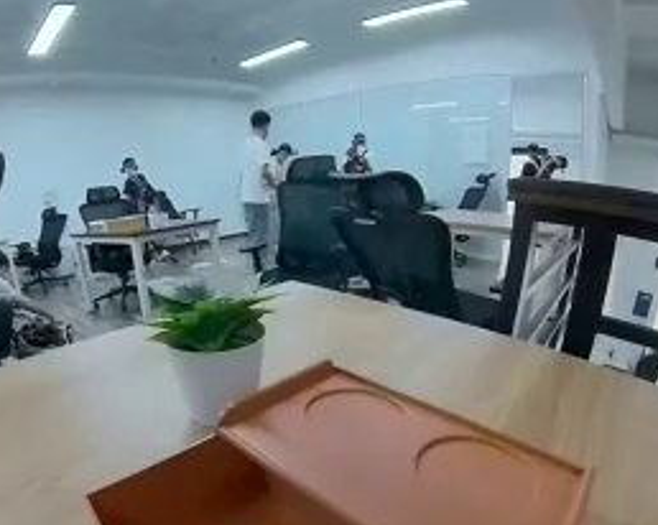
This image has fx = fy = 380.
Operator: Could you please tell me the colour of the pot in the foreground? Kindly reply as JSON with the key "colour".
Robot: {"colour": "white"}
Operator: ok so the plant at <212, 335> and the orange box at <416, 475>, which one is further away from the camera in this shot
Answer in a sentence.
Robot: Comparing the orange box at <416, 475> and the plant at <212, 335>, the more distant object is the plant.
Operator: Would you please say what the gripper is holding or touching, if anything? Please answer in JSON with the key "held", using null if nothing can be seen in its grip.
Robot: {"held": null}
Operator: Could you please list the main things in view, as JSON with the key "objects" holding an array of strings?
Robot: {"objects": ["potted plant", "orange-brown box", "tables", "office chairs", "people", "ceiling lights"]}
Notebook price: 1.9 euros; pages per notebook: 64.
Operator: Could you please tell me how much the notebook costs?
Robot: The notebook costs 1.9 euros.
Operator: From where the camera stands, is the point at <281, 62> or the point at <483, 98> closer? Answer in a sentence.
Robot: Of the two, the point at <281, 62> and the point at <483, 98>, the one nearest the camera is the point at <483, 98>.
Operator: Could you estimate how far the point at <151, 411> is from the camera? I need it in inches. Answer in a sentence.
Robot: Judging by eye, the point at <151, 411> is 15.9in from the camera.
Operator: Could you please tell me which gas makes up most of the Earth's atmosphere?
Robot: Nitrogen makes up most of the Earth's atmosphere.
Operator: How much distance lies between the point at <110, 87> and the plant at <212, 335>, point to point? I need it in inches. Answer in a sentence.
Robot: The direct distance between the point at <110, 87> and the plant at <212, 335> works out to 228.9in.
